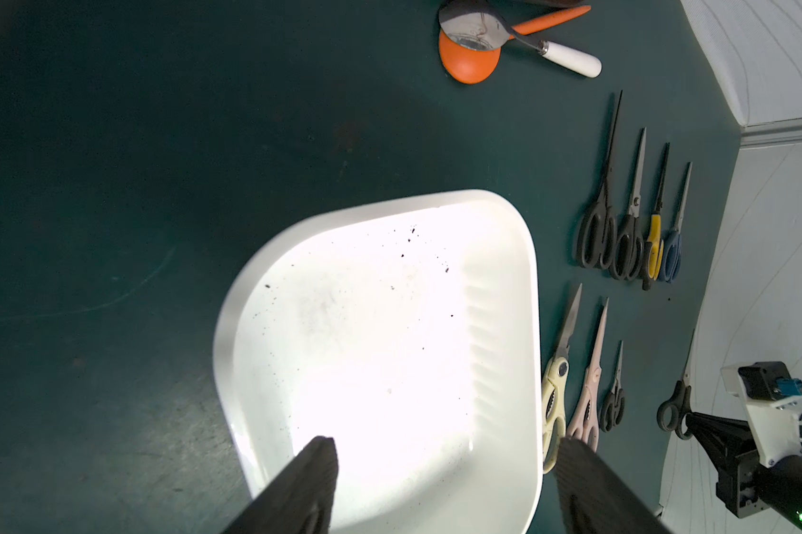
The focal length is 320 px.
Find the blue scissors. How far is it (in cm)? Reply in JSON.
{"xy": [669, 268], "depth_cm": 44.3}
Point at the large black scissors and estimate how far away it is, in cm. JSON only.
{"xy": [597, 227], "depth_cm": 32.1}
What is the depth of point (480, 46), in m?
0.202
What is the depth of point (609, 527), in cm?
7.3
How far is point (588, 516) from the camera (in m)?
0.082
